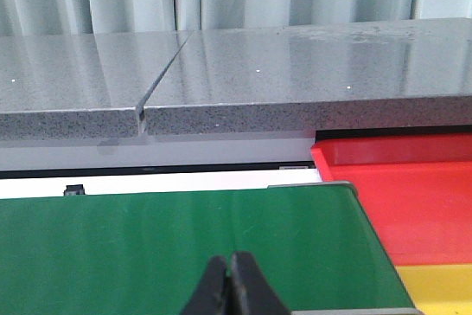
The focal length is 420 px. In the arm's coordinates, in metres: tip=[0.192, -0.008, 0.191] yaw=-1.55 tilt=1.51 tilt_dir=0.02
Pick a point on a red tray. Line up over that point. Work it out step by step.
Red tray: at (430, 189)
Going straight down, the gripper lands: below the picture
Gap right in the picture ≈ 0.228 m
Gap up in the picture ≈ 0.354 m
Picture right, in the arm's axes = (cos(yaw), sin(yaw)) = (cos(-1.55), sin(-1.55)) = (0.021, -1.000)
Picture up, in the arm's axes = (-sin(yaw), cos(yaw)) = (1.000, 0.021)
Move = gap right · picture right + gap up · picture up = 0.228 · (0.021, -1.000) + 0.354 · (1.000, 0.021) = (0.359, -0.221) m
Goal = tip + move = (0.192, -0.008) + (0.359, -0.221) = (0.551, -0.229) m
Length of the move = √(0.359² + (-0.221)²) = 0.422 m
Lined up to begin with (within 0.02 m)? 0.422 ≥ 0.02, so no
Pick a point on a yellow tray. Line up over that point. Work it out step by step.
Yellow tray: at (462, 298)
Going straight down, the gripper lands: below the picture
Gap right in the picture ≈ 0.178 m
Gap up in the picture ≈ 0.176 m
Picture right, in the arm's axes = (cos(yaw), sin(yaw)) = (cos(-1.55), sin(-1.55)) = (0.021, -1.000)
Picture up, in the arm's axes = (-sin(yaw), cos(yaw)) = (1.000, 0.021)
Move = gap right · picture right + gap up · picture up = 0.178 · (0.021, -1.000) + 0.176 · (1.000, 0.021) = (0.180, -0.174) m
Goal = tip + move = (0.192, -0.008) + (0.180, -0.174) = (0.372, -0.182) m
Length of the move = √(0.180² + (-0.174)²) = 0.250 m
Lined up to begin with (within 0.02 m)? 0.250 ≥ 0.02, so no
